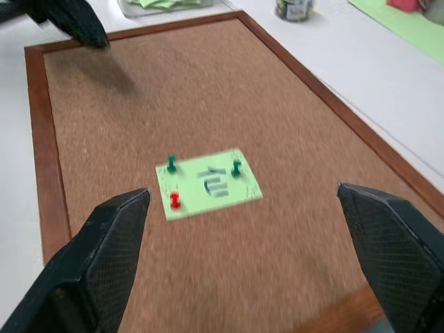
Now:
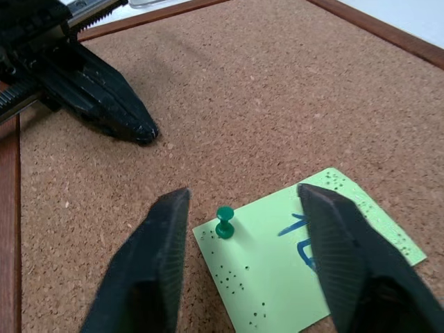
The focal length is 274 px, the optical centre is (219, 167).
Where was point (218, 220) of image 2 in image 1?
[168, 162]
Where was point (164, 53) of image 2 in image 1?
[149, 62]
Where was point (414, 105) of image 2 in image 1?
[291, 114]
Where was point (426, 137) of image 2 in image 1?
[290, 133]
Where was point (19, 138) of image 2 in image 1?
[52, 110]
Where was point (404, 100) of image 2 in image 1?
[287, 111]
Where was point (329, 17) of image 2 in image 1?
[263, 49]
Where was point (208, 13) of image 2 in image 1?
[183, 34]
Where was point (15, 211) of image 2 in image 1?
[56, 151]
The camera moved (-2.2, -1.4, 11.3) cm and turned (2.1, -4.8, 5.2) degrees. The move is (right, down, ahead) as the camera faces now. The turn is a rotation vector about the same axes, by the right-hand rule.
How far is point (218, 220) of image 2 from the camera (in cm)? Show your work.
Same point in image 1: (168, 162)
Lens distortion: small
Corrected for the turn = (168, 162) rotated by (-2.1, 4.8, -5.2) degrees = (192, 176)
Disparity in y = 176 - 220 = -44 px
Pixels from centre = 176 - 167 = 9 px
Depth = (focal length · move down - pixels from centre · move ahead) / disparity = (274 · (-1.4) - 9 · 11.3) / (-44) = (-383.6 - 101.7) / (-44) = -485.3 / (-44) = 11.0 cm
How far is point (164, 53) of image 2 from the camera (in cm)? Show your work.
Same point in image 1: (149, 62)
Lens distortion: small
Corrected for the turn = (149, 62) rotated by (-2.1, 4.8, -5.2) degrees = (165, 81)
Disparity in y = 81 - 53 = 28 px
Pixels from centre = 81 - 167 = -86 px
Depth = (focal length · move down - pixels from centre · move ahead) / disparity = (274 · (-1.4) - (-86) · 11.3) / 28 = (-383.6 - (-971.8)) / 28 = 588.2 / 28 = 21.0 cm
